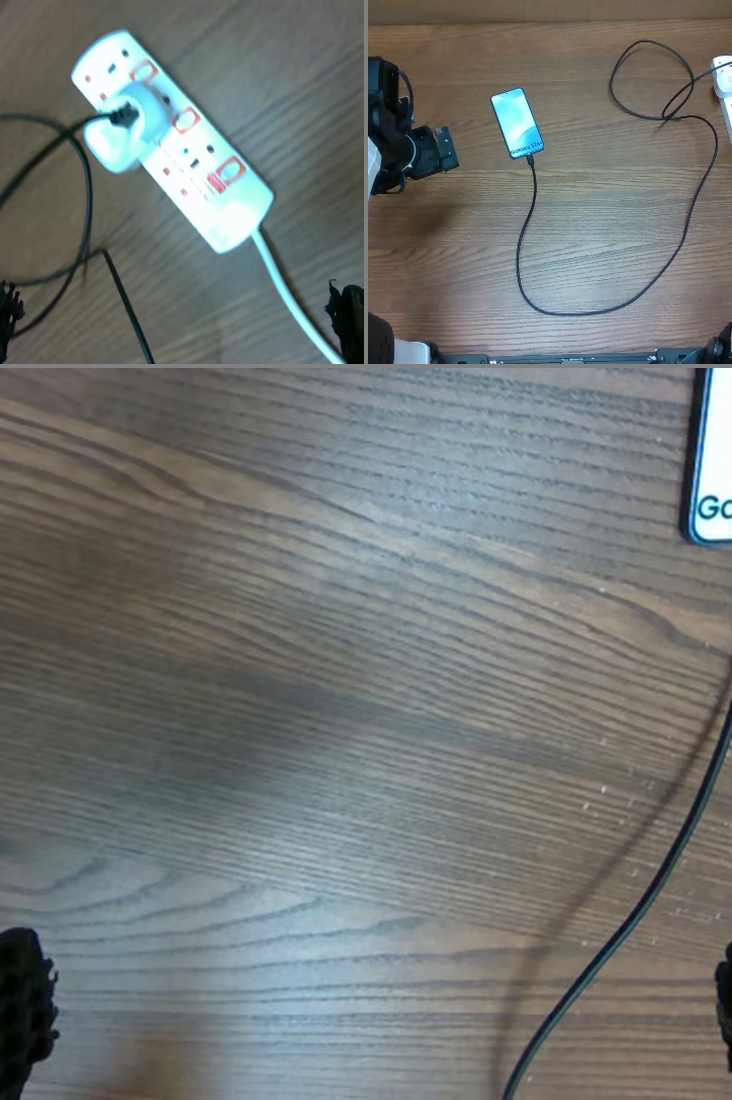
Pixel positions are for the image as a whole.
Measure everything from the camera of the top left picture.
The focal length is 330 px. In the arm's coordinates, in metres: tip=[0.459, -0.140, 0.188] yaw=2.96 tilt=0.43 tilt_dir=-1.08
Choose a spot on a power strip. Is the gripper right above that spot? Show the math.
Power strip: at (193, 161)
Where the gripper would land: (240, 205)
Gap right in the picture ≈ -0.039 m
Gap up in the picture ≈ 0.035 m
Picture right, in the arm's axes = (cos(yaw), sin(yaw)) = (cos(2.96), sin(2.96)) = (-0.984, 0.181)
Picture up, in the arm's axes = (-sin(yaw), cos(yaw)) = (-0.181, -0.984)
Move = gap right * picture right + gap up * picture up = -0.039 * (-0.984, 0.181) + 0.035 * (-0.181, -0.984) = (0.032, -0.041) m
New position = tip + move = (0.459, -0.140) + (0.032, -0.041) = (0.491, -0.181) m
Distance to move = sqrt(0.032^2 + (-0.041)^2) = 0.052 m
Lined up (within 0.02 m)? 0.052 >= 0.02, so no
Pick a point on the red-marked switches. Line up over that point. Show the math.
Red-marked switches: at (225, 174)
Where the gripper would land: (240, 205)
Gap right in the picture ≈ -0.012 m
Gap up in the picture ≈ 0.024 m
Picture right, in the arm's axes = (cos(yaw), sin(yaw)) = (cos(2.96), sin(2.96)) = (-0.984, 0.181)
Picture up, in the arm's axes = (-sin(yaw), cos(yaw)) = (-0.181, -0.984)
Move = gap right * picture right + gap up * picture up = -0.012 * (-0.984, 0.181) + 0.024 * (-0.181, -0.984) = (0.007, -0.026) m
New position = tip + move = (0.459, -0.140) + (0.007, -0.026) = (0.466, -0.166) m
Distance to move = sqrt(0.007^2 + (-0.026)^2) = 0.027 m
Lined up already (within 0.02 m)? 0.027 >= 0.02, so no
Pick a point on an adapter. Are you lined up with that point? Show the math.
Adapter: at (124, 128)
Where the gripper would land: (240, 205)
Gap right in the picture ≈ -0.083 m
Gap up in the picture ≈ 0.059 m
Picture right, in the arm's axes = (cos(yaw), sin(yaw)) = (cos(2.96), sin(2.96)) = (-0.984, 0.181)
Picture up, in the arm's axes = (-sin(yaw), cos(yaw)) = (-0.181, -0.984)
Move = gap right * picture right + gap up * picture up = -0.083 * (-0.984, 0.181) + 0.059 * (-0.181, -0.984) = (0.071, -0.073) m
New position = tip + move = (0.459, -0.140) + (0.071, -0.073) = (0.530, -0.213) m
Distance to move = sqrt(0.071^2 + (-0.073)^2) = 0.102 m
Lined up (within 0.02 m)? 0.102 >= 0.02, so no
